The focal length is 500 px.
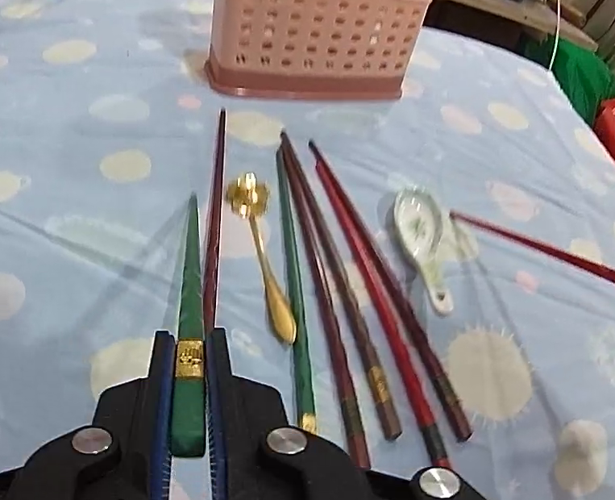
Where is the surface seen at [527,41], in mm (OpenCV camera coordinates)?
(519, -442, 970)

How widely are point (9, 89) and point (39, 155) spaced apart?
0.100 metres

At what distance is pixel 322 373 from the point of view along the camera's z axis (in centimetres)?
25.3

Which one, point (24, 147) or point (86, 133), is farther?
point (86, 133)

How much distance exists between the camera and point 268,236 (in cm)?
30.5

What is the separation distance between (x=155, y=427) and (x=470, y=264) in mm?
291

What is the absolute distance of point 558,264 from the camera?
1.188ft

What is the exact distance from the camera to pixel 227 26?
360 millimetres

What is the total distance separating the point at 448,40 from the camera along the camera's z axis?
0.621 metres

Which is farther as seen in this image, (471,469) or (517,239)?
(517,239)

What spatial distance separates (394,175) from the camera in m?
0.378

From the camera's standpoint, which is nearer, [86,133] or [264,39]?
[86,133]

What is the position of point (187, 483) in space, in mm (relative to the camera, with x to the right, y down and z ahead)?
(-48, 103, 197)

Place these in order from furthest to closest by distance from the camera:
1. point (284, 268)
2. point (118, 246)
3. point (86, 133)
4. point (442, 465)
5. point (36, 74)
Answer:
point (36, 74) > point (86, 133) > point (284, 268) > point (118, 246) > point (442, 465)

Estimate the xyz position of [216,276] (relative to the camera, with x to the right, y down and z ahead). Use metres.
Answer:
(-0.050, 0.015, 0.272)

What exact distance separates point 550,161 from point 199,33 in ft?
1.265

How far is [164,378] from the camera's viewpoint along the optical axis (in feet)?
0.315

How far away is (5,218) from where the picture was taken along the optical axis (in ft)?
0.850

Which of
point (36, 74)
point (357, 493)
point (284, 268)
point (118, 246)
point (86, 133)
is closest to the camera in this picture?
point (357, 493)

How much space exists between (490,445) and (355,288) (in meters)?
0.124

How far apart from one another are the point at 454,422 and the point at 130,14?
49.2cm

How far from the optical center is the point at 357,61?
0.413m

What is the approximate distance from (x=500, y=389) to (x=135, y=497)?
0.842 feet
